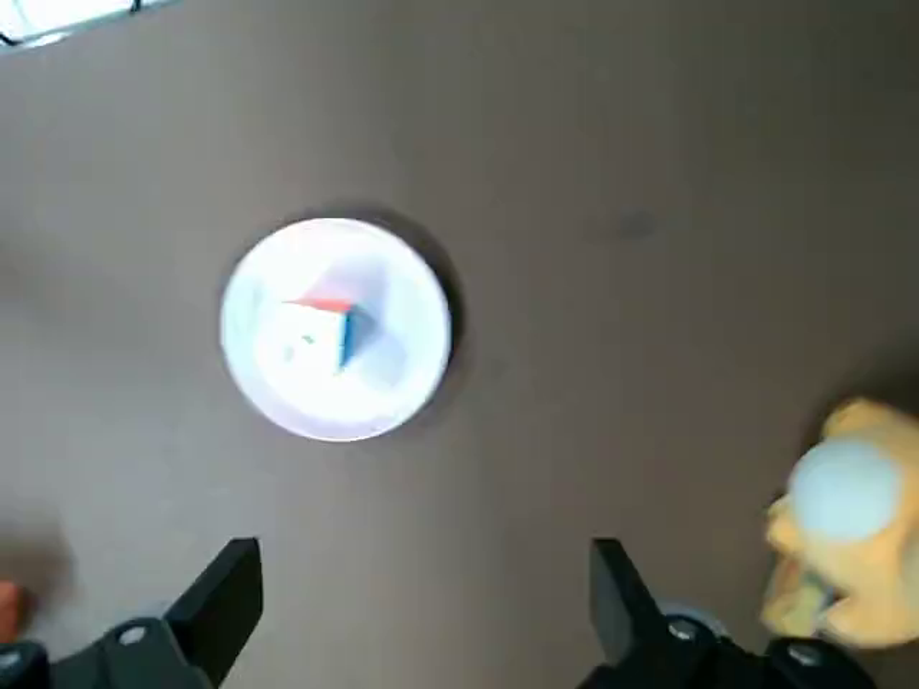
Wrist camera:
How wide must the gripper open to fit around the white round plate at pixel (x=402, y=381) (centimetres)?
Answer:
20.4
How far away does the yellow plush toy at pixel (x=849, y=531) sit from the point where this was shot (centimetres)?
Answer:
38.7
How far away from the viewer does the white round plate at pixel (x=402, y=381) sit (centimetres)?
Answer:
47.2
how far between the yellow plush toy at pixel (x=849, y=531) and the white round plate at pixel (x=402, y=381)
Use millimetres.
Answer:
348
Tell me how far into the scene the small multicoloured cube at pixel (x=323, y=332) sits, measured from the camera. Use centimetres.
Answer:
42.4
